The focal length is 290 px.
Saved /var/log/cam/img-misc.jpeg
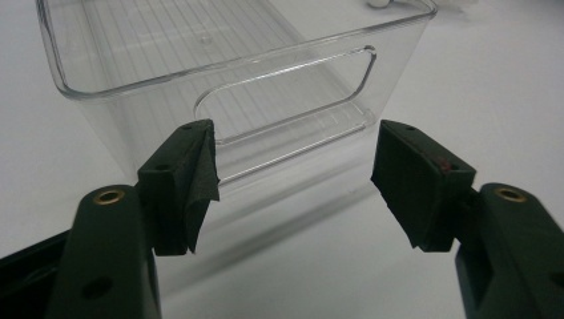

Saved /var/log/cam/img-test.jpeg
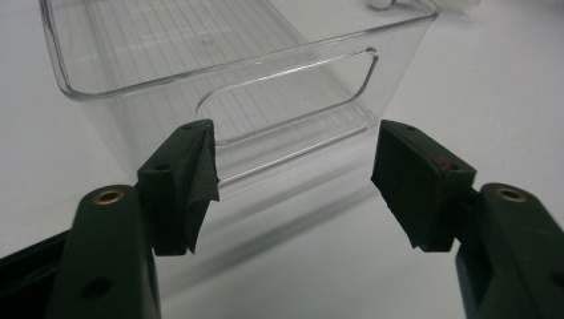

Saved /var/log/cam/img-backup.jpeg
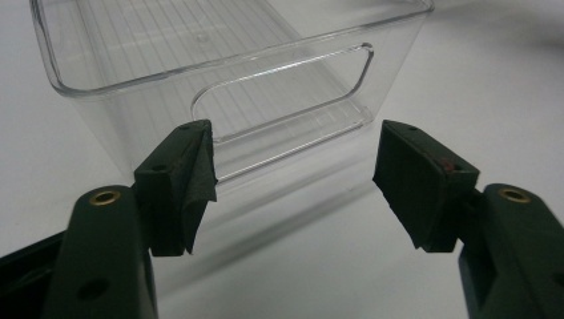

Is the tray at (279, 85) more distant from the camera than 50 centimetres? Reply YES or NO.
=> NO
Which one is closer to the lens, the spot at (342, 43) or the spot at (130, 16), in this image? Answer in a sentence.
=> Of the spot at (130, 16) and the spot at (342, 43), the one nearer the lens is the spot at (342, 43).
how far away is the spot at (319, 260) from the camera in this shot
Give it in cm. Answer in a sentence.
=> The range from the camera to the spot at (319, 260) is 14.4 centimetres.
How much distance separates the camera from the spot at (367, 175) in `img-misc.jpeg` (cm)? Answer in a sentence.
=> The camera's distance to the spot at (367, 175) in `img-misc.jpeg` comes out to 17.6 centimetres.
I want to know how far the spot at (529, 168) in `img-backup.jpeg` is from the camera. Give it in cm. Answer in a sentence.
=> The scene depth at the spot at (529, 168) in `img-backup.jpeg` is 19.0 centimetres.
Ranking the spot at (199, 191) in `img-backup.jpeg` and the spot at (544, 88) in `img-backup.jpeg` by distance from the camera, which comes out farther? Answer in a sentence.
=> In terms of distance to the camera, between the spot at (199, 191) in `img-backup.jpeg` and the spot at (544, 88) in `img-backup.jpeg` the larger belongs to the spot at (544, 88) in `img-backup.jpeg`.
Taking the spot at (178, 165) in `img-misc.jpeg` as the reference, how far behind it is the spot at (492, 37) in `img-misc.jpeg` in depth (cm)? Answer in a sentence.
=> The depth gap between the spot at (178, 165) in `img-misc.jpeg` and the farther spot at (492, 37) in `img-misc.jpeg` is 20.5 centimetres.
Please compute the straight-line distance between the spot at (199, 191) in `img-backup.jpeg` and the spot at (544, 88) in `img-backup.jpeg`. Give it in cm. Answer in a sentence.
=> The direct distance between the spot at (199, 191) in `img-backup.jpeg` and the spot at (544, 88) in `img-backup.jpeg` works out to 29.8 centimetres.
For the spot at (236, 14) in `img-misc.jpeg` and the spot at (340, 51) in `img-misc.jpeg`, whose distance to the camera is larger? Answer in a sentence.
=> Of the pair the spot at (236, 14) in `img-misc.jpeg` and the spot at (340, 51) in `img-misc.jpeg`, the one farther out is the spot at (236, 14) in `img-misc.jpeg`.
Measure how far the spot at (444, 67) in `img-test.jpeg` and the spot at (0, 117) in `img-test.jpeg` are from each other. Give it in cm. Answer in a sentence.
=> The segment joining the spot at (444, 67) in `img-test.jpeg` and the spot at (0, 117) in `img-test.jpeg` has a length of 32.6 centimetres.
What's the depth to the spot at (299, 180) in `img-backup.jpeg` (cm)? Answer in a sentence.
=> The spot at (299, 180) in `img-backup.jpeg` sits 16.9 centimetres from the camera.
